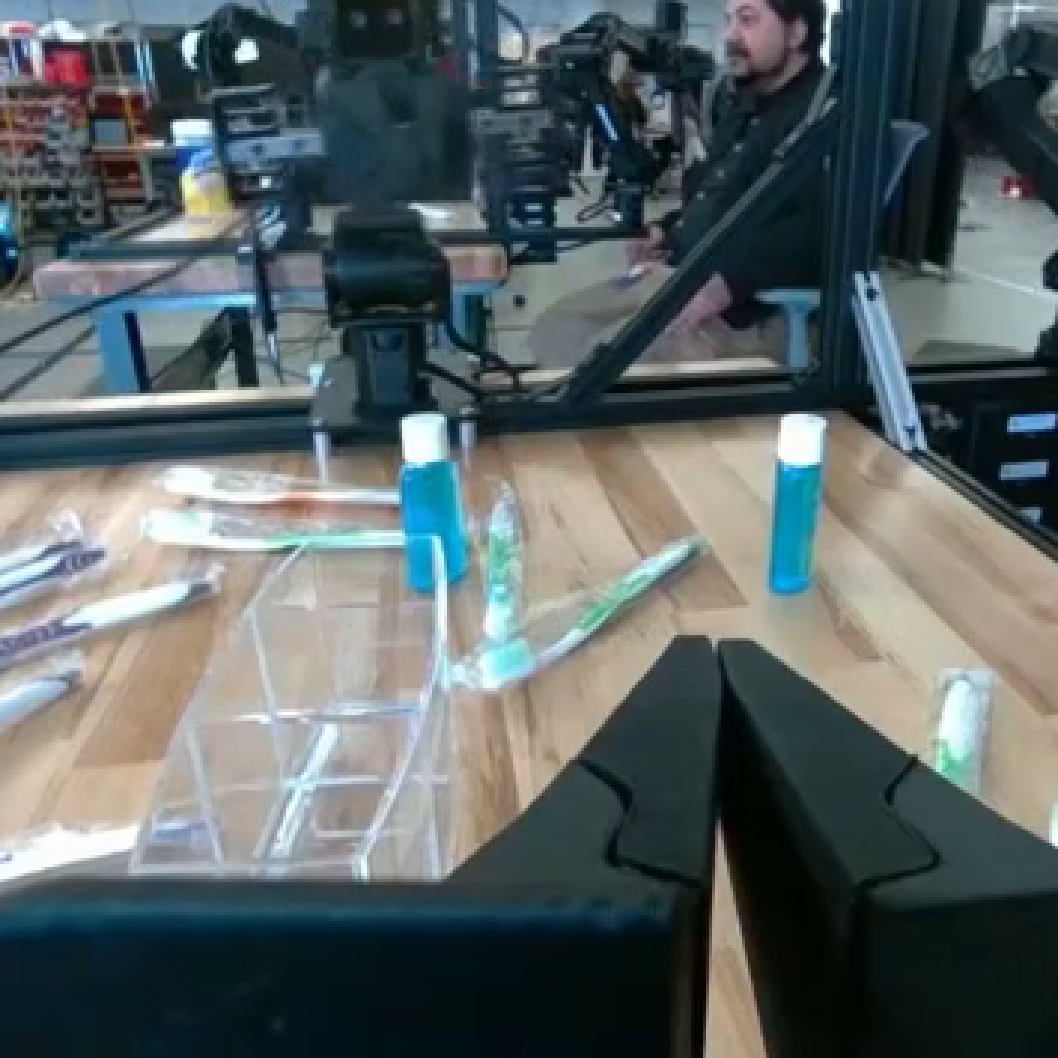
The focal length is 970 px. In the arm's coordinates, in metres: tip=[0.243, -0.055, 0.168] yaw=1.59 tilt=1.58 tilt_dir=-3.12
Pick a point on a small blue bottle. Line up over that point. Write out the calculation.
Small blue bottle: pixel (806, 490)
Going straight down, the gripper lands: below the picture
Offset right in the picture ≈ 0.090 m
Offset up in the picture ≈ 0.409 m
Picture right, in the arm's axes = (cos(yaw), sin(yaw)) = (cos(1.59), sin(1.59)) = (-0.019, 1.000)
Picture up, in the arm's axes = (-sin(yaw), cos(yaw)) = (-1.000, -0.019)
Move = offset right × picture right + offset up × picture up = 0.090 × (-0.019, 1.000) + 0.409 × (-1.000, -0.019) = (-0.411, 0.082) m
Target = tip + move = (0.243, -0.055) + (-0.411, 0.082) = (-0.168, 0.027) m
Distance to move = √((-0.411)² + 0.082²) = 0.419 m
Lined up before the move (within 0.02 m)? 0.419 ≥ 0.02, so no
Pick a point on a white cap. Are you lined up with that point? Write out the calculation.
White cap: pixel (427, 448)
Going straight down, the gripper lands: below the picture
Offset right in the picture ≈ -0.116 m
Offset up in the picture ≈ 0.409 m
Picture right, in the arm's axes = (cos(yaw), sin(yaw)) = (cos(1.59), sin(1.59)) = (-0.019, 1.000)
Picture up, in the arm's axes = (-sin(yaw), cos(yaw)) = (-1.000, -0.019)
Move = offset right × picture right + offset up × picture up = -0.116 × (-0.019, 1.000) + 0.409 × (-1.000, -0.019) = (-0.407, -0.124) m
Target = tip + move = (0.243, -0.055) + (-0.407, -0.124) = (-0.164, -0.179) m
Distance to move = √((-0.407)² + (-0.124)²) = 0.425 m
Lined up (within 0.02 m)? 0.425 ≥ 0.02, so no
